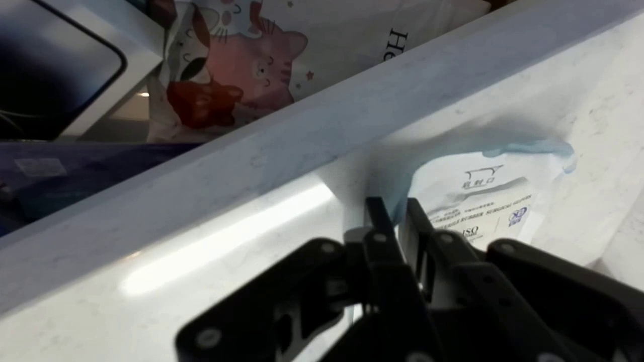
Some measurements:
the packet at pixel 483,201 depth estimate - 18.7 cm
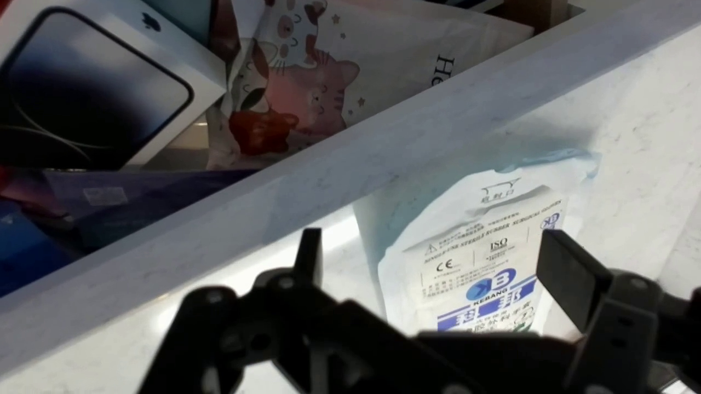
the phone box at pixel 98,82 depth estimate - 21.4 cm
